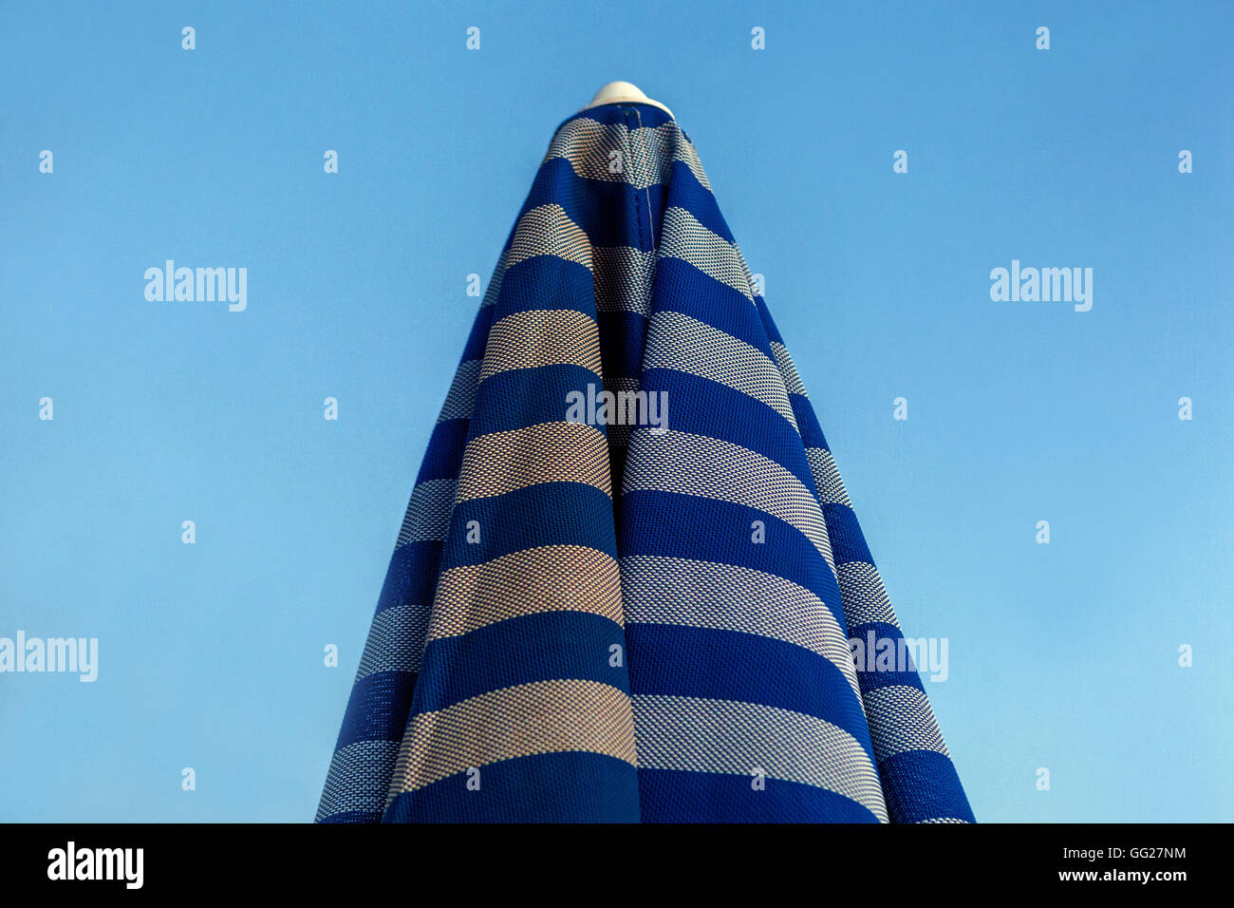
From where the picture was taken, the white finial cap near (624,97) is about 40.0 inches away.
